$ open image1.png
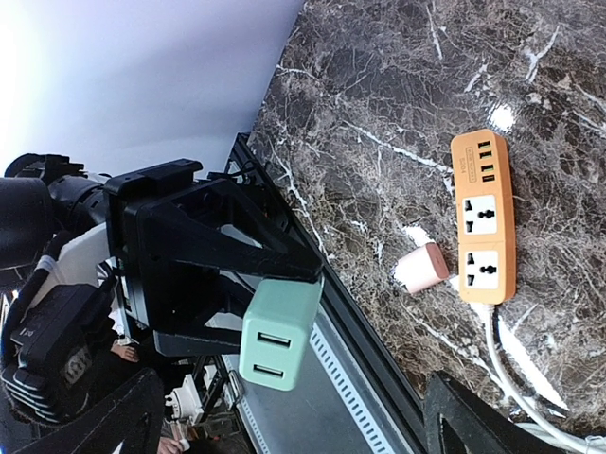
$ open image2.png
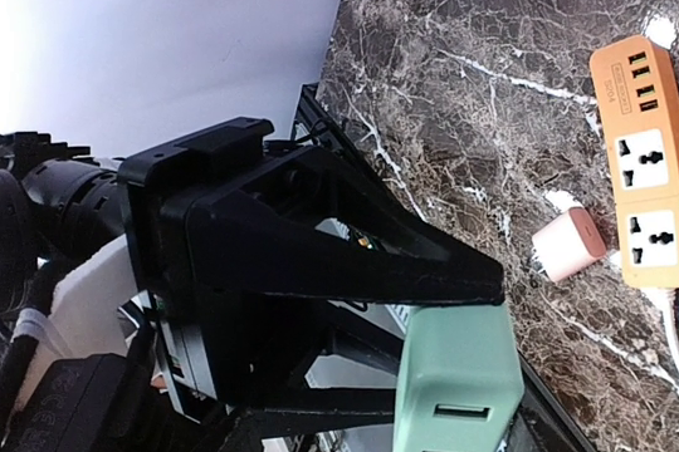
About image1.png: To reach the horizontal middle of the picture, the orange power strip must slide left.
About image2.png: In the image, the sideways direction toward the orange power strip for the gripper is right.
